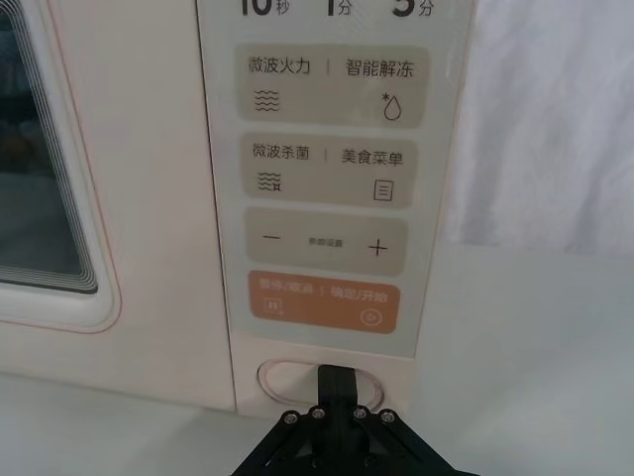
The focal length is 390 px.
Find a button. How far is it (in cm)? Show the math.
Position in the image: (349, 243)
Edges: (247, 234), (405, 248)
Span in pixels = sqrt((405 - 247)^2 + (248 - 234)^2) = 159 px
Physical span: about 5.7 cm
Distance from the camera = focal length * physical span / span in pixels = 390 * 5.7 / 159 = 14.0 cm
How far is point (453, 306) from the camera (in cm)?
29.8
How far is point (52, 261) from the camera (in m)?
0.177
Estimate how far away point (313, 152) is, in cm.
12.7
